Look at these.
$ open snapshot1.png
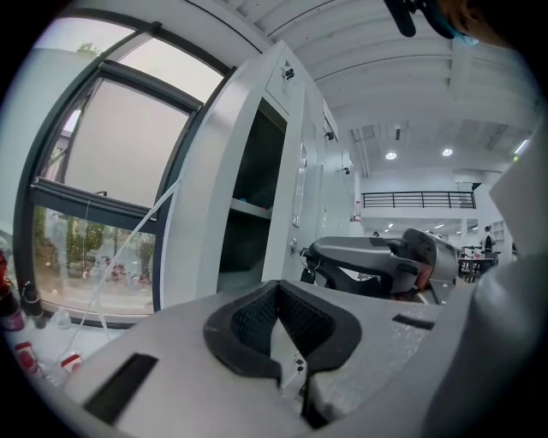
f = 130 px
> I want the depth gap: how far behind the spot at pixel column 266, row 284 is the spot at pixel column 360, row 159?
492.9 cm
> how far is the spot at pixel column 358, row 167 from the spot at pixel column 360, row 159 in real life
52.1 cm
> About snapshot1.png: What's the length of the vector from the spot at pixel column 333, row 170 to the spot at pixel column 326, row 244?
52.7 cm
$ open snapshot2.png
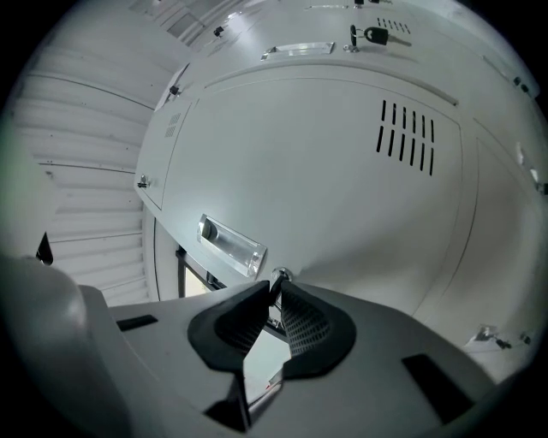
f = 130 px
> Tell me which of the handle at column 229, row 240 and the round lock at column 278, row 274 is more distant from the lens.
the handle
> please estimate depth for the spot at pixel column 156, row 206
25.6 cm
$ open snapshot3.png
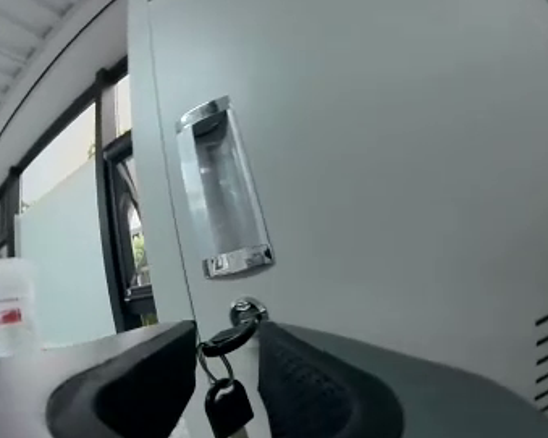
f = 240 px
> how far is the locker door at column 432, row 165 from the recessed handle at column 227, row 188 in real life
10.4 cm
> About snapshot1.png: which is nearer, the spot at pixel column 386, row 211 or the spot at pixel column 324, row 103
the spot at pixel column 324, row 103
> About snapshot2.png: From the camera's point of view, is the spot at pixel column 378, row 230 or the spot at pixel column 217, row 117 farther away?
the spot at pixel column 217, row 117
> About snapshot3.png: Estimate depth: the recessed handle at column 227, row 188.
13.4 cm
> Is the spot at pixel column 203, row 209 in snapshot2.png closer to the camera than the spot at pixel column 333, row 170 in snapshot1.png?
yes
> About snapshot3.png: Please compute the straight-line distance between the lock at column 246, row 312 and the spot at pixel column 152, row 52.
21.8 cm
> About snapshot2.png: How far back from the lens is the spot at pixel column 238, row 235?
14.6 cm
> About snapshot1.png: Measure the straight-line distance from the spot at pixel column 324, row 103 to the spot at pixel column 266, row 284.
80.6 cm
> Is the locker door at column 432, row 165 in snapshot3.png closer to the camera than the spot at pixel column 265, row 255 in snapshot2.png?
yes
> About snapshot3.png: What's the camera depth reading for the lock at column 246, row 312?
12.3 cm
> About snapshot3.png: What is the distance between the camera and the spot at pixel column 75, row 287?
119.7 cm
